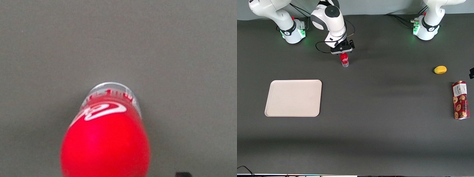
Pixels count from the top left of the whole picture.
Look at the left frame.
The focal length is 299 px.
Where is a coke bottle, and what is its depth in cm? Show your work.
Position in the image: (106, 155)
Edge pixels: (62, 169), (145, 176)
Span in the image = √((145 − 62)² + (176 − 169)²) = 83 px
Actual span ≈ 4.2 cm
Depth = focal length × actual span / span in the image = 299 × 4.2 / 83 = 15.1 cm
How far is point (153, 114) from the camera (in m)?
0.278
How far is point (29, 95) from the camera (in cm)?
27.8
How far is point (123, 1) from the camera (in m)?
0.265
